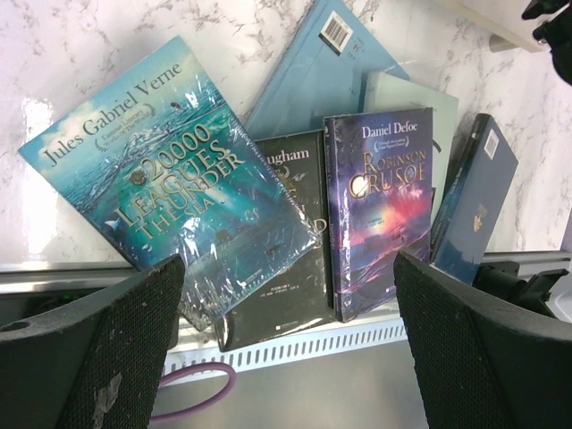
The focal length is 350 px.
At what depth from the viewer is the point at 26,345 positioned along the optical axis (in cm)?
6.3

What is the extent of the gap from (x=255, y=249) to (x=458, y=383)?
24.9 centimetres

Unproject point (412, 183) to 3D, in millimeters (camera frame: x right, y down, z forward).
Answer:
(138, -37, 396)

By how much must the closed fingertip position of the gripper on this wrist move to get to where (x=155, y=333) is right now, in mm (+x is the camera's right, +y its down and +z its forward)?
(-45, 22, -29)

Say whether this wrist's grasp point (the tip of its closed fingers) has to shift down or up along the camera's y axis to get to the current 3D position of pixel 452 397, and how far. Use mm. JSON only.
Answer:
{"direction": "down", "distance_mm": 32}

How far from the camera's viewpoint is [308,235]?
34.1cm

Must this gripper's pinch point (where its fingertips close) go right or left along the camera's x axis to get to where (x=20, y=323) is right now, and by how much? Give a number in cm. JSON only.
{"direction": "left", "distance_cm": 6.1}

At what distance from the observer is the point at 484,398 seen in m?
0.08

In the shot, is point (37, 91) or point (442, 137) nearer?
point (37, 91)

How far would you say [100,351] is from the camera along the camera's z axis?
8.6 centimetres

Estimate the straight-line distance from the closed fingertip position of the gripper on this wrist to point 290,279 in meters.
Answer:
0.23

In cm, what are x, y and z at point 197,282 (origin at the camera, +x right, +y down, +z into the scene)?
(-8.6, 6.1, 32.2)

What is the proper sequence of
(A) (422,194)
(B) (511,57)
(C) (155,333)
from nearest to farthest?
(C) (155,333)
(A) (422,194)
(B) (511,57)

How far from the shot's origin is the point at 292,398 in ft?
1.54

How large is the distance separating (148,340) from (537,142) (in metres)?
0.70

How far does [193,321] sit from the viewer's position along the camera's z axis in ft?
1.09

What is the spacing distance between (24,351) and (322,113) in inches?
14.07

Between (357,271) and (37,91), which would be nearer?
(37,91)

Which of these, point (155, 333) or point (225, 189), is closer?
point (155, 333)

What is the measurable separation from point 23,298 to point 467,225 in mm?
519

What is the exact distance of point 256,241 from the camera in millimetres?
327

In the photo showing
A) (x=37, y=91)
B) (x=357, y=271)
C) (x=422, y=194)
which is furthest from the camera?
(x=422, y=194)

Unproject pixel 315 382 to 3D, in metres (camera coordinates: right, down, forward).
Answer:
(0.034, 0.229, 0.481)

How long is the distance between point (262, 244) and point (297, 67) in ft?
0.61

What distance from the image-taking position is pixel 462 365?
9.0 centimetres

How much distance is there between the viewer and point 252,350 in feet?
1.38

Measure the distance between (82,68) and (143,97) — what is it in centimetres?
6.6
